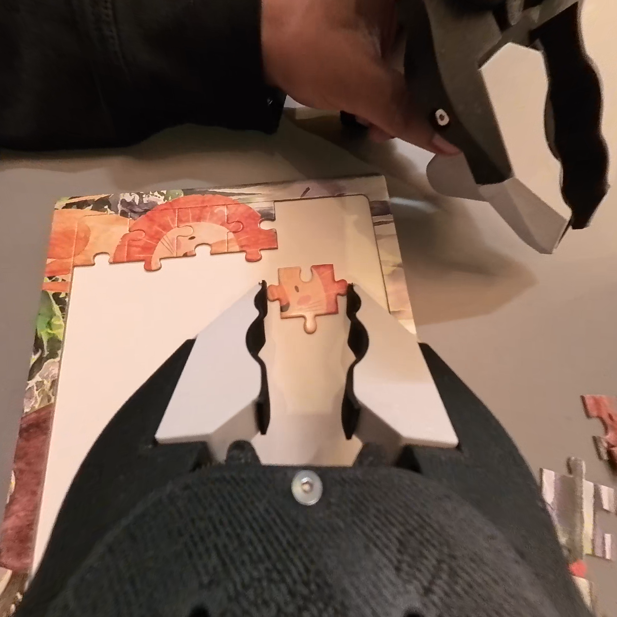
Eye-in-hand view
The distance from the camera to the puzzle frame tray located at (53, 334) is 149 mm.
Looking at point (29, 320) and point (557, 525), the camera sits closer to point (557, 525).
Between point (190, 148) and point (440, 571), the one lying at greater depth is point (190, 148).
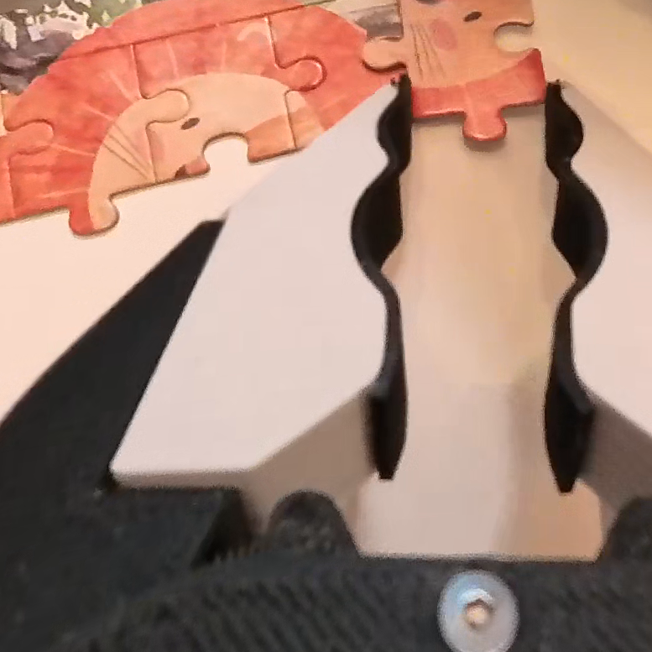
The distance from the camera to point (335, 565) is 61 mm.
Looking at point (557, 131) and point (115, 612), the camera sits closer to point (115, 612).
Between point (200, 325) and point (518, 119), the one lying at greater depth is point (518, 119).
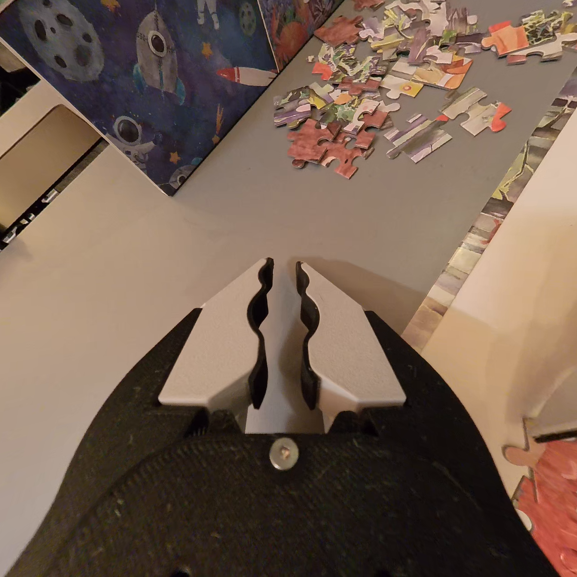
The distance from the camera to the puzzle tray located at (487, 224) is 149 mm.
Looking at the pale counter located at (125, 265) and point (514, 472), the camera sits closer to point (514, 472).
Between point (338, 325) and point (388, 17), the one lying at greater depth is point (388, 17).
